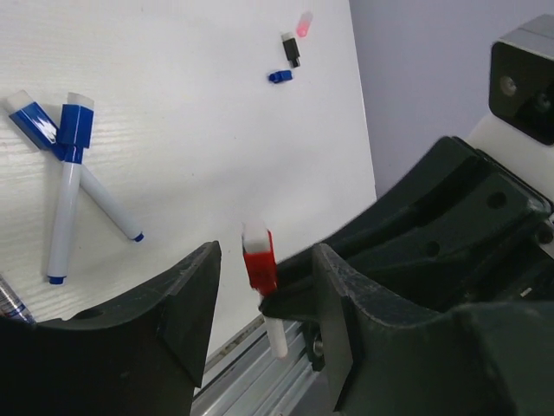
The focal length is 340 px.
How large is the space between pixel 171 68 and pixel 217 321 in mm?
219

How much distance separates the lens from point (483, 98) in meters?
0.579

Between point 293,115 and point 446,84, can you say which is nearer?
point 293,115

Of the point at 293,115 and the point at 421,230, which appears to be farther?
the point at 293,115

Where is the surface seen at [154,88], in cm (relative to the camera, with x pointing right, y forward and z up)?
(-9.7, 26.0, 9.6)

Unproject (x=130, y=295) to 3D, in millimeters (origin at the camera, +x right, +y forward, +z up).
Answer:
(-39, 88, -22)

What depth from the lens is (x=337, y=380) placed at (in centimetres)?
9.3

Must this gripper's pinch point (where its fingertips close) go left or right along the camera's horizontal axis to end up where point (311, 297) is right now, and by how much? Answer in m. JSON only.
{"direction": "right", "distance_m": 0.020}

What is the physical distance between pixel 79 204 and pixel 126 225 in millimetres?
33

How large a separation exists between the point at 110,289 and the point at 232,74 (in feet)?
0.749

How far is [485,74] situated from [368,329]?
2.163 feet

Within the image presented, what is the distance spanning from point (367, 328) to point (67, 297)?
0.205 metres

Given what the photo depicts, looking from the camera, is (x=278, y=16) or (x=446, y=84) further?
(x=446, y=84)

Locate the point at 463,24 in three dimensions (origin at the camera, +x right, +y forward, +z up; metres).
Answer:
(0.311, 0.566, 0.318)

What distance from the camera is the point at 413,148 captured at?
661 millimetres

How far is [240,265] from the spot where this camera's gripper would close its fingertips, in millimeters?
188

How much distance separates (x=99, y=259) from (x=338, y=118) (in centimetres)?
42.0

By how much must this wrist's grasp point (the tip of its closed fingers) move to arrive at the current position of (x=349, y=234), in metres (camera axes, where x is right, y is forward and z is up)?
(0.039, 0.011, 0.006)

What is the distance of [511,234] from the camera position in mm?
137

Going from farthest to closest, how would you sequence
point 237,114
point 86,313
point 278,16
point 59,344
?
1. point 278,16
2. point 237,114
3. point 86,313
4. point 59,344

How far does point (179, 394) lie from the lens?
0.091 metres

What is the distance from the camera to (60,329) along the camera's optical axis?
0.042 meters

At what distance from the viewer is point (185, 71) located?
286 mm

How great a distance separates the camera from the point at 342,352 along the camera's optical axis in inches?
3.33

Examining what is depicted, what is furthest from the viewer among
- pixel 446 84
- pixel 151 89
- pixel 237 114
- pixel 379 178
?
pixel 379 178

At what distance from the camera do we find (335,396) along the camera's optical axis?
9.7 centimetres

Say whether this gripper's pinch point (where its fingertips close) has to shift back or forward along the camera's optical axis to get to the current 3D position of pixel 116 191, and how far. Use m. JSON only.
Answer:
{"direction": "forward", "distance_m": 0.083}
